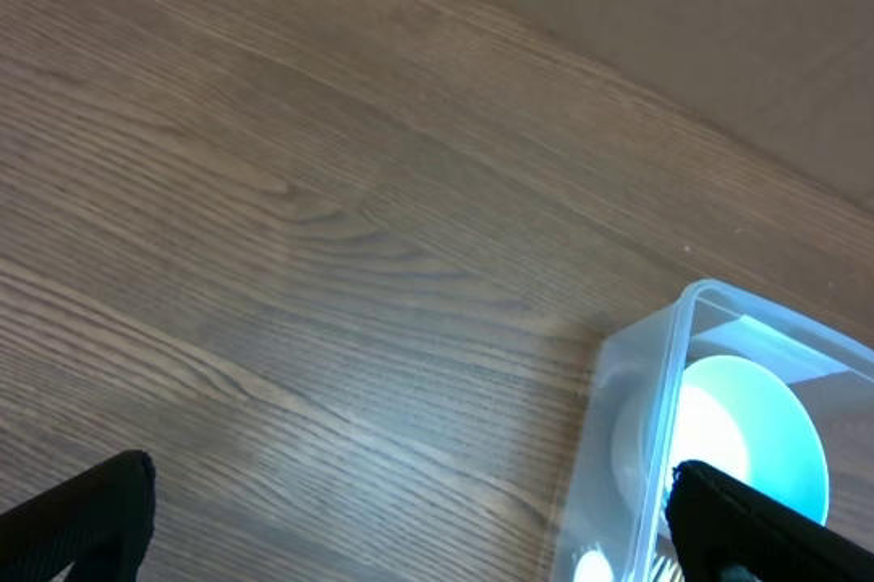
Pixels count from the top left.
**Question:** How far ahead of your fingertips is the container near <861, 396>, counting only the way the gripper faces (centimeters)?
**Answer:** The container near <861, 396>: 19.8 centimeters.

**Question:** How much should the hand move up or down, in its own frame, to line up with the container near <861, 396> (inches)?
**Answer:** The gripper should go 5.3 inches down.

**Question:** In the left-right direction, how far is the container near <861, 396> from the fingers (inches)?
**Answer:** It comes to 11.2 inches right.

